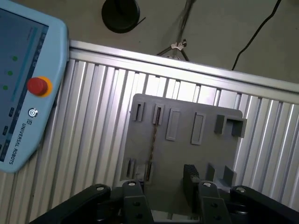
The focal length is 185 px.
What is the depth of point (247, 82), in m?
0.346
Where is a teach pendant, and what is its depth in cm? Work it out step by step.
Pixel: (23, 79)
Endpoints: (34, 10), (34, 151)
Size in pixels = 151 - 10 = 141 px
Physical size ≈ 25.2 cm
Distance = focal length × physical size / size in pixels = 185 × 25.2 / 141 = 33.1 cm
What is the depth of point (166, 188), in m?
0.351
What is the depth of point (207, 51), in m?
1.121
